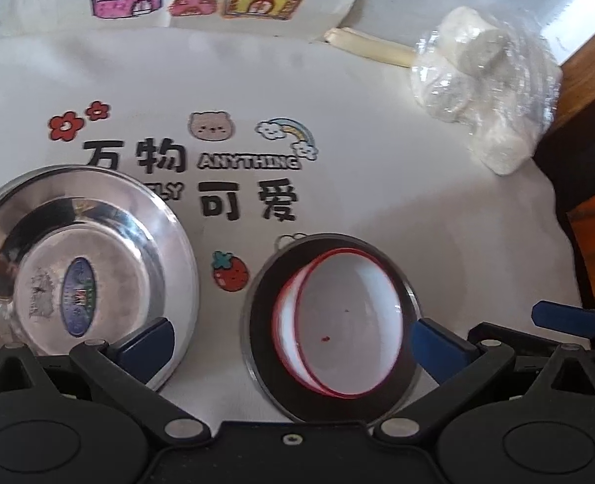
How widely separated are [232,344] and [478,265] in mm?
266

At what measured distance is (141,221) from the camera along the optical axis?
0.222m

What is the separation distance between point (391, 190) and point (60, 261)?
0.291m

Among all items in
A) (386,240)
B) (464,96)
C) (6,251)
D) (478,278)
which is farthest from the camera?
(464,96)

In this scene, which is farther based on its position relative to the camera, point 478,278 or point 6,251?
point 478,278

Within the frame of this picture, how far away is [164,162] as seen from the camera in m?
0.270

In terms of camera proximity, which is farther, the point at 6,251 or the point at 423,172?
the point at 423,172

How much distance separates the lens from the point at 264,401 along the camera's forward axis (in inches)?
9.18

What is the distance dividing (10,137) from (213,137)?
17.8cm

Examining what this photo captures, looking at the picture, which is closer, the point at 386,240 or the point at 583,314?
the point at 583,314

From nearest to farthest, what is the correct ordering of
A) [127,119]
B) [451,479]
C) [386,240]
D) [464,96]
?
[451,479]
[127,119]
[386,240]
[464,96]

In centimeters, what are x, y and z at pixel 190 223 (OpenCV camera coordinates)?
(-7.8, -1.3, 26.2)

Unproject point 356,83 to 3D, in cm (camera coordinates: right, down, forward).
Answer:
(6.8, -18.1, 39.0)

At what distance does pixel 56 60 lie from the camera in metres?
0.260

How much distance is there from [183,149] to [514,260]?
0.379 metres

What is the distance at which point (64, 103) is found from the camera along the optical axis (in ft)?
0.827

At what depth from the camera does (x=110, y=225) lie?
0.222m

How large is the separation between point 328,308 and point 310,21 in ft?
1.043

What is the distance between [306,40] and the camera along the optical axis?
15.07 inches

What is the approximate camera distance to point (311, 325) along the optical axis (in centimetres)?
23.0

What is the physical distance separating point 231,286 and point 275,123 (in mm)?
158

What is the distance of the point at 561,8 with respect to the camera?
37.4 centimetres

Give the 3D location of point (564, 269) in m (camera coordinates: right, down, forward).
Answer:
(0.381, 0.041, 0.424)
